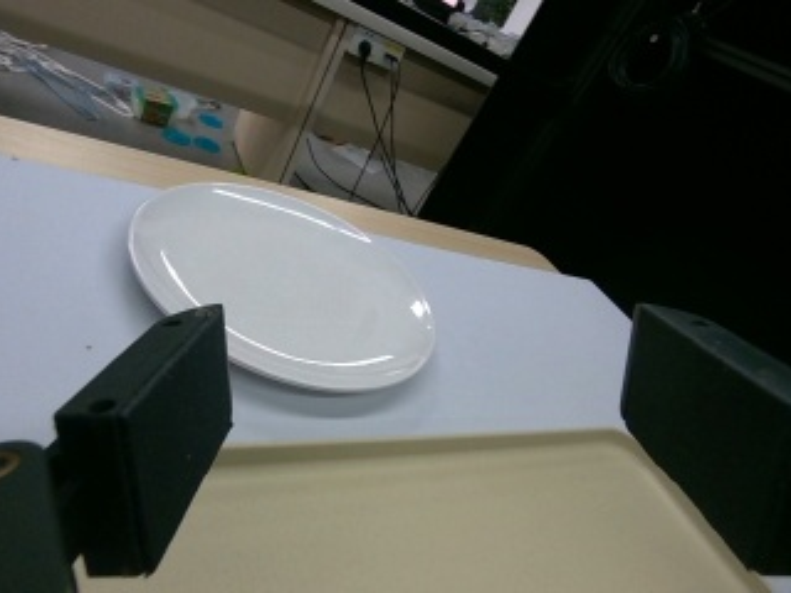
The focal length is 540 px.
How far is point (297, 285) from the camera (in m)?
0.367
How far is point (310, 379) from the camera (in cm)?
29.0
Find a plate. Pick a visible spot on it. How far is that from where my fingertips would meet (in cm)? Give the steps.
Where the fingertips would meet: at (431, 332), depth: about 11.4 cm
Plate: at (238, 248), depth: about 36.7 cm
Forward = object depth - fingertip depth = 36.7 - 11.4 = 25.3 cm
Right of the fingertips: about -11.0 cm
Down from the fingertips: about -4.1 cm
Distance = sqrt(forward^2 + right^2 + down^2) = sqrt(25.3^2 + (-11.0)^2 + (-4.1)^2) = 27.9 cm
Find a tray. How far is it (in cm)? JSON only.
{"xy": [540, 512], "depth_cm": 30.2}
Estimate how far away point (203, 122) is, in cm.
204.9
